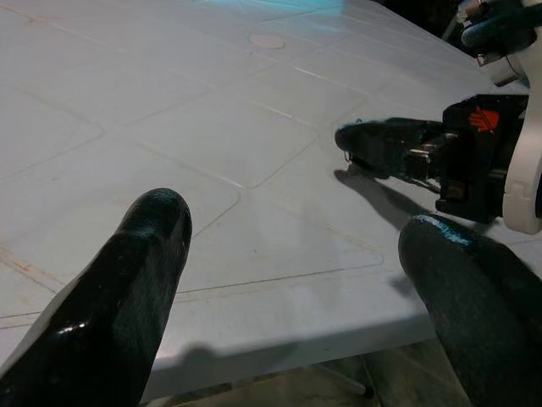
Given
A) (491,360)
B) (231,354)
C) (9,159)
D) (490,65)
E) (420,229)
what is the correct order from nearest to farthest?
(491,360) → (420,229) → (231,354) → (490,65) → (9,159)

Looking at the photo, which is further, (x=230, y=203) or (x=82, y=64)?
(x=82, y=64)

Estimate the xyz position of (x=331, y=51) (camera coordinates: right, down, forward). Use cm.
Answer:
(7.8, -21.4, 46.4)

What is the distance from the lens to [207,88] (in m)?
0.314

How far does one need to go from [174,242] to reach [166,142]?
17.6 cm

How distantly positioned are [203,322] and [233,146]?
14.0 centimetres

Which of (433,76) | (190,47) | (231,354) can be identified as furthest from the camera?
(433,76)

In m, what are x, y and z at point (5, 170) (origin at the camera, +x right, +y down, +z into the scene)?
(-0.156, -0.022, 0.196)

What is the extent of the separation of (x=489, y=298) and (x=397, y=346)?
0.130 meters

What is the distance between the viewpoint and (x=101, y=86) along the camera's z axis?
0.284 meters

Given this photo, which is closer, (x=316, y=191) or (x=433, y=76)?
(x=316, y=191)

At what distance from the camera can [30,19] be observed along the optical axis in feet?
1.178

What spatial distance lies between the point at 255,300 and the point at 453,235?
10.6cm

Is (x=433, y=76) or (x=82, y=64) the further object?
(x=433, y=76)

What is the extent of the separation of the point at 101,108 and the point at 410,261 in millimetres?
254

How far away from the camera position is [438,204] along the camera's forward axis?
0.633ft

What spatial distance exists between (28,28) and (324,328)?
0.406m

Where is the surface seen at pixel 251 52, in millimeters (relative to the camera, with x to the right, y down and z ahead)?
(-27, -185, 404)

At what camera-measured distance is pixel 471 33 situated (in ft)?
0.475

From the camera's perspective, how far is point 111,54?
332 millimetres

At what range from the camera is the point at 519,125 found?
160 mm

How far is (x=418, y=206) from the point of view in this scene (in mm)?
241

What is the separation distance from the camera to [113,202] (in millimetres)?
193
